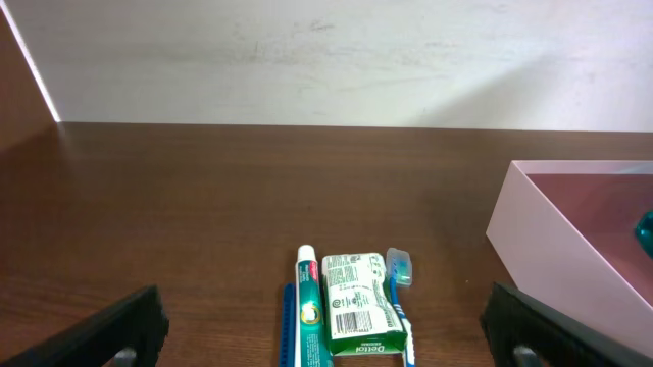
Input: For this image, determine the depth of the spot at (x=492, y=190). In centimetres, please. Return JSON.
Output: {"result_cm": 44.7}
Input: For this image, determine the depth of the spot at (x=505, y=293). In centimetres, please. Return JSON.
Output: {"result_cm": 8.5}
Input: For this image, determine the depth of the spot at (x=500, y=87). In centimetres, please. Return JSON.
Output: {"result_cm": 57.3}
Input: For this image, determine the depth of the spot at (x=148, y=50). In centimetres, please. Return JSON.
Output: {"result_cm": 56.1}
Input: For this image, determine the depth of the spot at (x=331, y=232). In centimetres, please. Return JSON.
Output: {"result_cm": 37.2}
